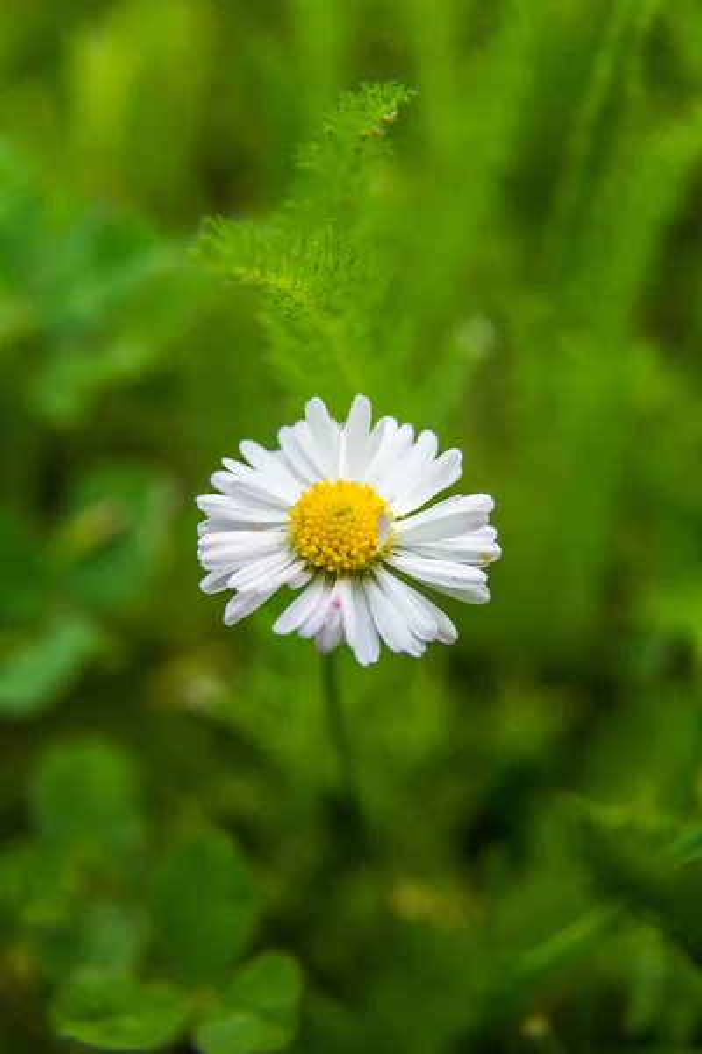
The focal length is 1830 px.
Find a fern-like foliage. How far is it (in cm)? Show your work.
Pixel: (318, 255)
Opposite edges: (293, 399), (346, 93)
Size in pixels = √((346 - 293)² + (399 - 93)²) = 311 px
Real size ≈ 2.5 cm
Depth = focal length · real size / size in pixels = 1830 · 2.5 / 311 = 14.7 cm
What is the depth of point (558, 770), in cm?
18.4
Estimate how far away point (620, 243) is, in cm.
18.4
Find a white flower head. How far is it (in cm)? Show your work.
Pixel: (348, 533)
Opposite edges: (200, 508), (495, 557)
Size in pixels = √((495 - 200)² + (557 - 508)²) = 299 px
Real size ≈ 2.2 cm
Depth = focal length · real size / size in pixels = 1830 · 2.2 / 299 = 13.5 cm
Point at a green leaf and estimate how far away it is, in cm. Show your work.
Pixel: (204, 905)
Opposite edges: (202, 981), (206, 831)
Size in pixels = √((206 - 202)² + (981 - 831)²) = 150 px
Real size ≈ 1.3 cm
Depth = focal length · real size / size in pixels = 1830 · 1.3 / 150 = 15.9 cm
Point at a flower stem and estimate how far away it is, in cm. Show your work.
Pixel: (343, 743)
Opposite edges: (325, 656), (365, 844)
Size in pixels = √((365 - 325)² + (844 - 656)²) = 192 px
Real size ≈ 1.6 cm
Depth = focal length · real size / size in pixels = 1830 · 1.6 / 192 = 15.2 cm
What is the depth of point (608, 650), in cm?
19.6
